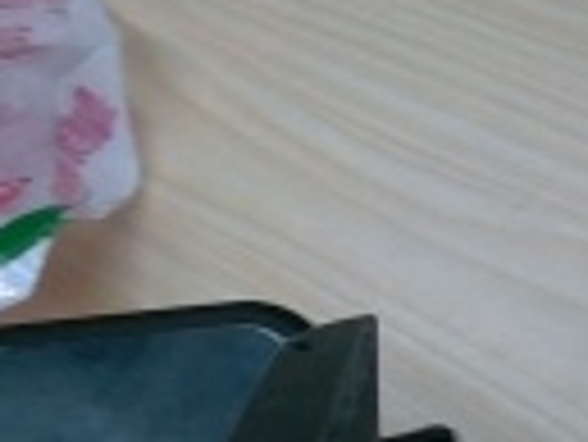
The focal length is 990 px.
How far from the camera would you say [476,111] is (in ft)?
0.931

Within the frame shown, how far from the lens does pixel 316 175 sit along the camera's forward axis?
0.941 feet

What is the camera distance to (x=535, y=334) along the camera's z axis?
0.234m

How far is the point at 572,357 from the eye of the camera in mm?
228

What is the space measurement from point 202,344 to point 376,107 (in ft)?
0.500

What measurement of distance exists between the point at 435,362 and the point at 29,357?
0.106 m

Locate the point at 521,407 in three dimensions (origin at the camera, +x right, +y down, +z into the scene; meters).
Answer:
(0.053, 0.043, 0.224)

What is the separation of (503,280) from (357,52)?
9.8 cm

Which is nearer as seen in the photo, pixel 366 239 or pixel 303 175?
pixel 366 239

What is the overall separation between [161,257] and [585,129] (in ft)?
0.400

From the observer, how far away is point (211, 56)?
33.0 cm

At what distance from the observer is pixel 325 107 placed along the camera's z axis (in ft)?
0.990

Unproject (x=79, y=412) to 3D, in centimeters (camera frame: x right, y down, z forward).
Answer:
(-3.2, 3.0, 15.8)

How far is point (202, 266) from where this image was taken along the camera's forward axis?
278mm

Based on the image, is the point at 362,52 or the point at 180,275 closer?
the point at 180,275

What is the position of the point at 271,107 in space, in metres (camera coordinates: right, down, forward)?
(-0.005, -0.033, 0.308)

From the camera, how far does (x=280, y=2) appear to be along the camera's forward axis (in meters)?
0.337

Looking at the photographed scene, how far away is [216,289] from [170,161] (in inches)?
2.02

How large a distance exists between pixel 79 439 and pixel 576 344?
124mm

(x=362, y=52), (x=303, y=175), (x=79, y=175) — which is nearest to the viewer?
(x=79, y=175)

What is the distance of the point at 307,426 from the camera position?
0.080 meters

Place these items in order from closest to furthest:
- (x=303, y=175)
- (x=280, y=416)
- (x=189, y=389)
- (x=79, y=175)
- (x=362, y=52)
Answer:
1. (x=280, y=416)
2. (x=189, y=389)
3. (x=79, y=175)
4. (x=303, y=175)
5. (x=362, y=52)
